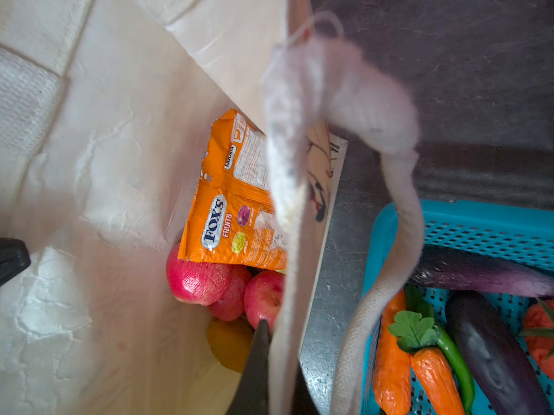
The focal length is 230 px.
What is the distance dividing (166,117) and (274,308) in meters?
0.184

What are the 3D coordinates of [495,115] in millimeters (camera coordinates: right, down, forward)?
(271, -108, 299)

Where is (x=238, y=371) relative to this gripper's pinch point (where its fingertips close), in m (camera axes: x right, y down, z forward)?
(-0.039, 0.126, 0.172)

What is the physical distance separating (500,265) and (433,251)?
0.196 feet

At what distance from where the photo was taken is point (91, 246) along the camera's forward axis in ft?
0.521

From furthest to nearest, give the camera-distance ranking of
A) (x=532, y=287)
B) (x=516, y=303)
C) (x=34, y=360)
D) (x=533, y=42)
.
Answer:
(x=533, y=42), (x=516, y=303), (x=532, y=287), (x=34, y=360)

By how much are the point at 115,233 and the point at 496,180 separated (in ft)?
1.327

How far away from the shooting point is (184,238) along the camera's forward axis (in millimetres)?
185

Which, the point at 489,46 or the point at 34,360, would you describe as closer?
the point at 34,360

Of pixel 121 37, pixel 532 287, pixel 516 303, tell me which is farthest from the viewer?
pixel 516 303

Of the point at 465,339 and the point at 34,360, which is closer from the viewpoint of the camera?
the point at 34,360

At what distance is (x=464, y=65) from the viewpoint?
0.315 meters

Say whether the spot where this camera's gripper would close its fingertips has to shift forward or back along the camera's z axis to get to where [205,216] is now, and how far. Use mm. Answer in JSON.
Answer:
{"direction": "forward", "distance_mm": 93}

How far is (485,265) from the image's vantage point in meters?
0.251

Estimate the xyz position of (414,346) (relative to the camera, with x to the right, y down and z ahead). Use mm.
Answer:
(151, 143, 266)

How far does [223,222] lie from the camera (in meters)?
0.195

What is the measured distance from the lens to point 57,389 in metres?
0.154

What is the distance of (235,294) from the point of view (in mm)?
242

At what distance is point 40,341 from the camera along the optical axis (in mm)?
141

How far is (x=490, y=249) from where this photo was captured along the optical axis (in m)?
0.247

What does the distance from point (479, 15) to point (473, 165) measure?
19.7 centimetres

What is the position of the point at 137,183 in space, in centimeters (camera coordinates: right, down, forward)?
(-10.2, -1.7, 16.6)

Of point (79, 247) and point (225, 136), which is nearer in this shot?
point (79, 247)

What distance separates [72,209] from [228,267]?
0.430ft

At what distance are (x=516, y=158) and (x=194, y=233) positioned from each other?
14.68 inches

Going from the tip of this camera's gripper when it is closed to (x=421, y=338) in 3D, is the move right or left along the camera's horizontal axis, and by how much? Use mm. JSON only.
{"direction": "right", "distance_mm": 160}

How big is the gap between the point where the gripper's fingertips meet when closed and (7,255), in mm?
132
